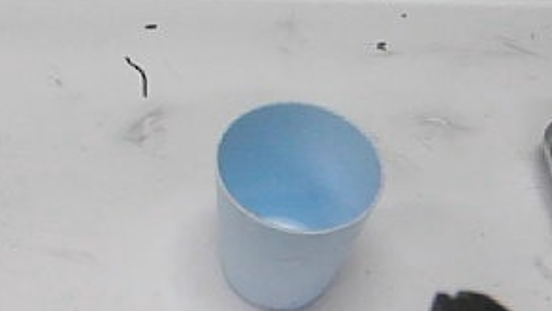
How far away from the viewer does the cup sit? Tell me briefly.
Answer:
Close to 46 cm.
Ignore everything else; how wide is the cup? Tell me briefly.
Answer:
Just about 7 cm.
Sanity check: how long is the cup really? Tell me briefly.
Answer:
Roughly 10 cm at its longest.
